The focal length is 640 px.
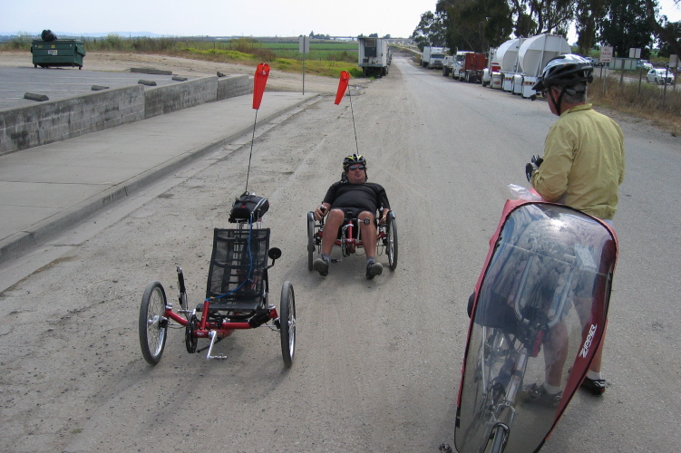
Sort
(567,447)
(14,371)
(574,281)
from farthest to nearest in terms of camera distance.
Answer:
1. (14,371)
2. (567,447)
3. (574,281)

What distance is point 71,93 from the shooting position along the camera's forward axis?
59.9ft

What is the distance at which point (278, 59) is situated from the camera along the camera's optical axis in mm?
53562

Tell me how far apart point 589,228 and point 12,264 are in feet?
18.5

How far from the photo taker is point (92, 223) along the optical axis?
25.8 ft

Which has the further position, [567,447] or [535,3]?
[535,3]

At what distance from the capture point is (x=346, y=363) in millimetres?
4387

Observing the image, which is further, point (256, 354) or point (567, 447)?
point (256, 354)

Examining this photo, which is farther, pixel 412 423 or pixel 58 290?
pixel 58 290

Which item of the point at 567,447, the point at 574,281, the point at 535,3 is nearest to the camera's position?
the point at 574,281

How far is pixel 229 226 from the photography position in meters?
7.75

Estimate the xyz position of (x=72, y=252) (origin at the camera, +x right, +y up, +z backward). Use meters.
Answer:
(-2.84, -0.27, -6.77)

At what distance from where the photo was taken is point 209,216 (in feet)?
26.6

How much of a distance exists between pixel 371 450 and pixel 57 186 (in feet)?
23.8

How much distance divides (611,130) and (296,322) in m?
2.66

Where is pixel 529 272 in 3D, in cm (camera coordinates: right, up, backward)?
(86, -21, -290)

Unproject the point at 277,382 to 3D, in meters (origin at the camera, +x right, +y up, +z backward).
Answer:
(-0.41, -1.01, -4.14)

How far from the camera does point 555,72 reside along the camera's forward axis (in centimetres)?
354

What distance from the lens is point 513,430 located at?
111 inches

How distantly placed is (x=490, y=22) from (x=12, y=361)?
66.7 m

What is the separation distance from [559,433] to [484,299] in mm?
1165

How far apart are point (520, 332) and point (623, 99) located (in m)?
25.8

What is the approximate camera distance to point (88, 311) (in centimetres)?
525
